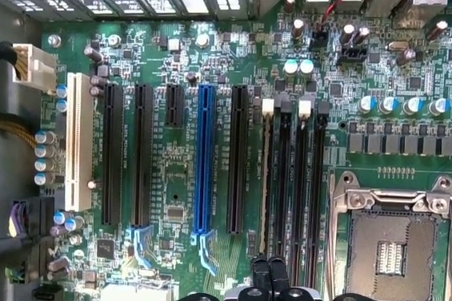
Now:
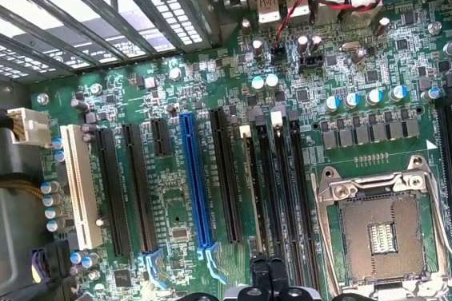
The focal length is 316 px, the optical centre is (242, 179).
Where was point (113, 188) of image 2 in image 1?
[113, 150]
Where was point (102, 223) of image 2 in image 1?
[94, 186]
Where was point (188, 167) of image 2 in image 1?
[198, 143]
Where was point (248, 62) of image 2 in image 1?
[284, 43]
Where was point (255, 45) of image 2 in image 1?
[296, 25]
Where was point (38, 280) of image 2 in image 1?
[14, 234]
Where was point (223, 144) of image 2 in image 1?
[241, 126]
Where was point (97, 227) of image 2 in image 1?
[88, 190]
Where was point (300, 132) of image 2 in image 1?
[326, 128]
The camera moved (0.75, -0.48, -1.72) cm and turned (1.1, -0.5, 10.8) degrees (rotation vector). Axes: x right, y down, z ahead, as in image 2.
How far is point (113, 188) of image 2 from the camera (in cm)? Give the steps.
In image 1: (113, 150)
Lens distortion: small
Corrected for the turn = (113, 150) rotated by (-1.1, 0.5, -10.8) degrees = (114, 180)
Shift in y = 180 - 188 = -8 px, too small to triangulate
Depth ≈ 21.6 cm
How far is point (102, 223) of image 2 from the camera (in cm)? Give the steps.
In image 1: (94, 186)
Lens distortion: small
Corrected for the turn = (94, 186) rotated by (-1.1, 0.5, -10.8) degrees = (102, 219)
Shift in y = 219 - 223 = -4 px, too small to triangulate
Depth ≈ 21.4 cm
